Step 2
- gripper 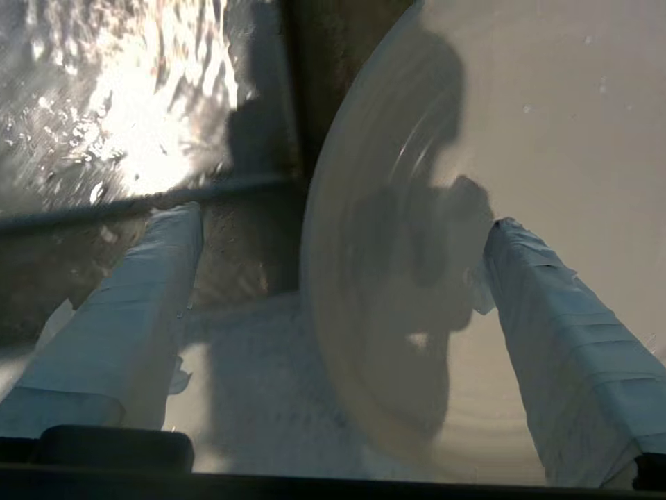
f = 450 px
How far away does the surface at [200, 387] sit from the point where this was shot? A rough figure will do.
0.17 meters
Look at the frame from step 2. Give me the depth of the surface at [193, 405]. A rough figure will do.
0.17 meters
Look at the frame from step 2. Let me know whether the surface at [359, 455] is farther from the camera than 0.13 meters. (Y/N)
Y
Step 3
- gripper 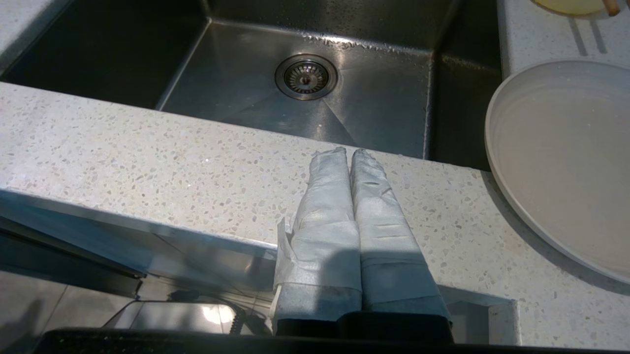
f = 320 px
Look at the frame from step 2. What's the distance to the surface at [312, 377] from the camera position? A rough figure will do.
0.18 meters
